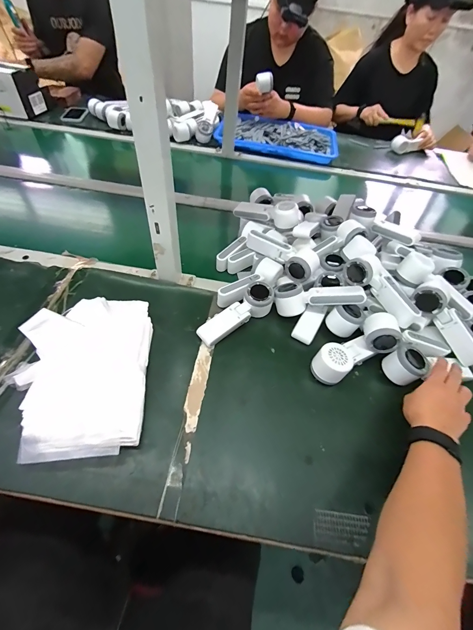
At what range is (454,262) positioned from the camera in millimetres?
635

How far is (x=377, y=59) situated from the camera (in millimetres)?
1325

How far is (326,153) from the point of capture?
1.117 metres

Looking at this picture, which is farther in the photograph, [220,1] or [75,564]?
[220,1]

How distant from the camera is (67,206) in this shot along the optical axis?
6.077ft

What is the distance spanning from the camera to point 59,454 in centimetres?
38.7

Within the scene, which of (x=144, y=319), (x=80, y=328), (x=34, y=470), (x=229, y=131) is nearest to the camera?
(x=34, y=470)

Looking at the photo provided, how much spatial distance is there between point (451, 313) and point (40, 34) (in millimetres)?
1964

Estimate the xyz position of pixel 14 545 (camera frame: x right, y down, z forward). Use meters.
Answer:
(-0.415, 0.431, 0.538)

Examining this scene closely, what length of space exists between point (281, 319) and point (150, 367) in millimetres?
268

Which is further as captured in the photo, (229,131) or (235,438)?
(229,131)

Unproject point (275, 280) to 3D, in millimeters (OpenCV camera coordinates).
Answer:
(85, -76, 625)

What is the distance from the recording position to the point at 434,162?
50.08 inches

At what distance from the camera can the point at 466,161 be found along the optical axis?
1.255 metres

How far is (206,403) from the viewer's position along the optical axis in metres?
0.471

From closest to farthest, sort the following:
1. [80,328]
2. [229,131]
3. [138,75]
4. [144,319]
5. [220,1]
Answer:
[138,75]
[80,328]
[144,319]
[229,131]
[220,1]

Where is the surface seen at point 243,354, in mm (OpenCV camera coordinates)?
(14, 75, 537)

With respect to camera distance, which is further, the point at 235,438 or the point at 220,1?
the point at 220,1

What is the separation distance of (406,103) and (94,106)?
4.695ft

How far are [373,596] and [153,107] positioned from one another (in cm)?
57.3

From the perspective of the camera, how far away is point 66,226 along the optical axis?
1.945 meters

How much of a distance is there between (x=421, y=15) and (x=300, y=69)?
1.553ft

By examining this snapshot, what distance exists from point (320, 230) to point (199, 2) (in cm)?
202.5
